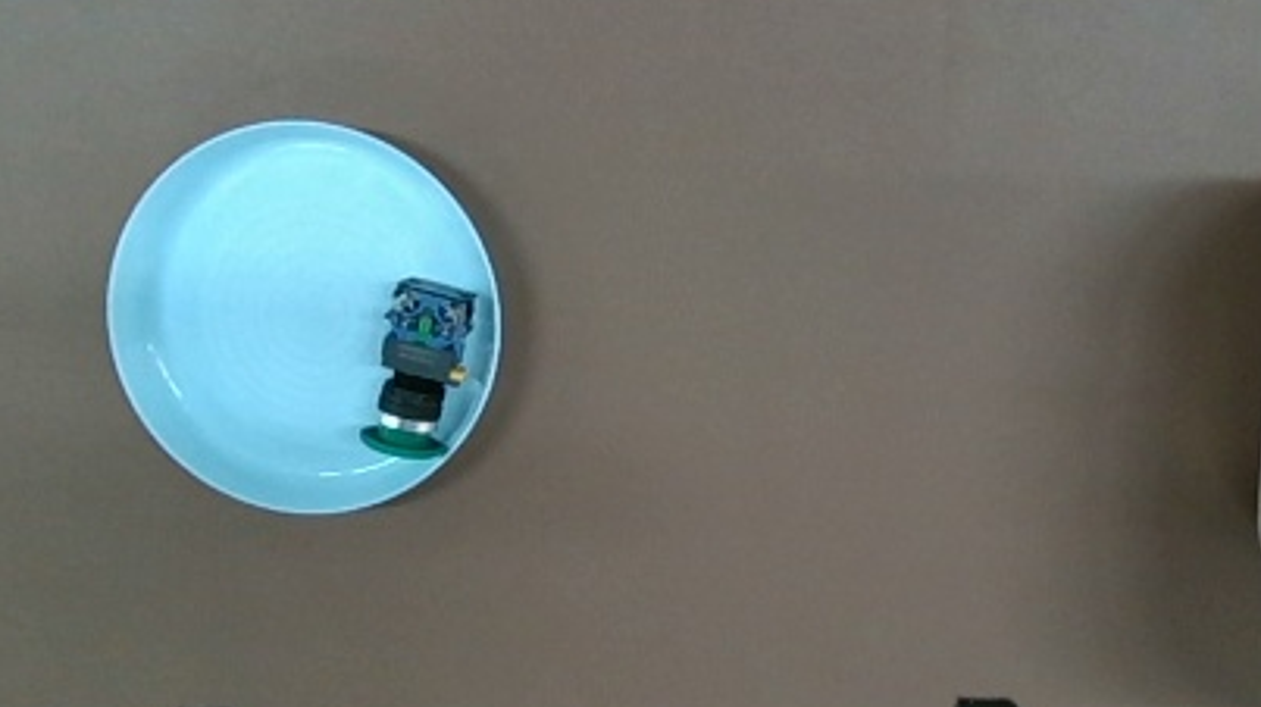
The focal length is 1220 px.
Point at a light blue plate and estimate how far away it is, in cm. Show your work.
Location: (264, 254)
Edge pixels: (107, 317), (499, 317)
Size in pixels = 499 - 107 = 392 px
Real size ~ 18.2 cm
Distance = focal length * real size / size in pixels = 1220 * 18.2 / 392 = 56.6 cm
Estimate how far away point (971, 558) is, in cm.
57.5
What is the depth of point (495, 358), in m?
0.55
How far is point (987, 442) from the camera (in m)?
0.57
